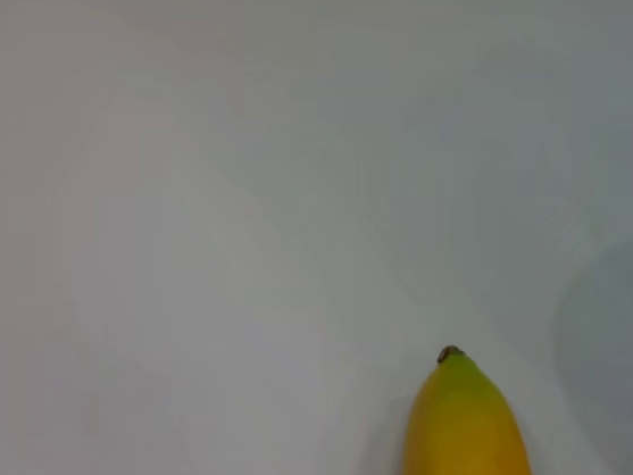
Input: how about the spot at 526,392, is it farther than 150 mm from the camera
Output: yes
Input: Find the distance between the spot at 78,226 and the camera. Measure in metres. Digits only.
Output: 0.262
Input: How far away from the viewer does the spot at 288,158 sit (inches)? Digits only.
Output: 11.5
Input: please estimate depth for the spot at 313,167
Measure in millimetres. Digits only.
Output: 289
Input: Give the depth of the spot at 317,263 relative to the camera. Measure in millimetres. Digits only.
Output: 257
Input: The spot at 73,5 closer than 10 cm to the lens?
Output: no
